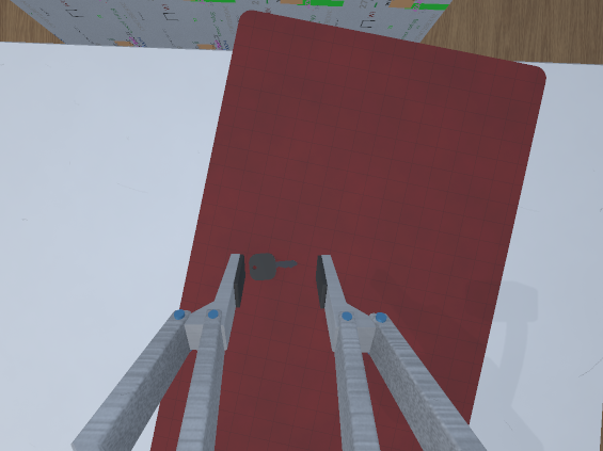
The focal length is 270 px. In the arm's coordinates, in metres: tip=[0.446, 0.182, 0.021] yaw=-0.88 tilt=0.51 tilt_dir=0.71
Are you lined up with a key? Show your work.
Key: at (266, 266)
Spot straight below the gripper: (282, 248)
Offset right in the image ≈ -0.015 m
Offset up in the image ≈ -0.017 m
Image right, in the arm's axes = (cos(yaw), sin(yaw)) = (cos(-0.88), sin(-0.88)) = (0.637, -0.771)
Image up, in the arm's axes = (-sin(yaw), cos(yaw)) = (0.771, 0.637)
Move = offset right × image right + offset up × image up = -0.015 × (0.637, -0.771) + (-0.017) × (0.771, 0.637) = (-0.023, 0.001) m
Target = tip + move = (0.446, 0.182) + (-0.023, 0.001) = (0.423, 0.183) m
Distance to move = √((-0.023)² + 0.001²) = 0.023 m
Lined up (within 0.02 m)? 0.023 ≥ 0.02, so no
